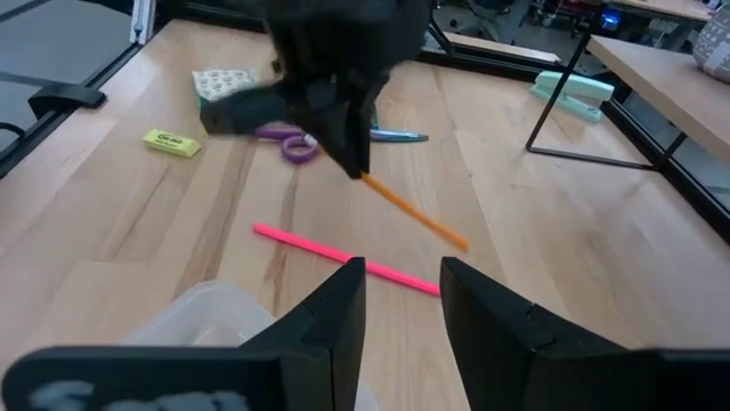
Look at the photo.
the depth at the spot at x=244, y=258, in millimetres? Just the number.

280

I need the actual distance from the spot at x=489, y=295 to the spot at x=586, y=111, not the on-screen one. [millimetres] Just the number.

630

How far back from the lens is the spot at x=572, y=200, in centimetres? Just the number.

41.8

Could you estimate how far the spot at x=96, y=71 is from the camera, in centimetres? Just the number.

42.1

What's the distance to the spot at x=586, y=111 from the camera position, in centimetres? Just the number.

58.8

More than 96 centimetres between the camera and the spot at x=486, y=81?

No

